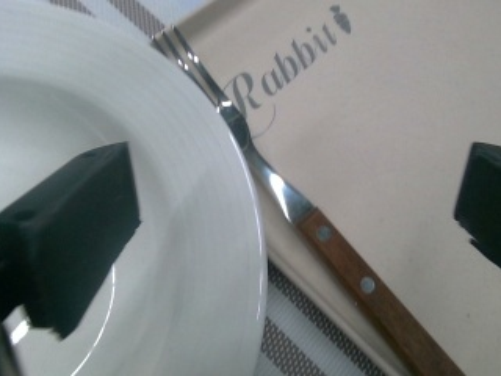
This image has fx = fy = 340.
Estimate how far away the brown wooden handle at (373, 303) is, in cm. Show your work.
Real size ≈ 1.4 cm
Edge pixels: (364, 312), (390, 289)
Apparent size = √((390 − 364)² + (312 − 289)²) = 35 px
Depth = focal length × real size ÷ apparent size = 340 × 1.4 ÷ 35 = 13.6 cm
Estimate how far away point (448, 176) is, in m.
0.17
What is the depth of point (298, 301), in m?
0.15
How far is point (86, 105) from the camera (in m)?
0.14
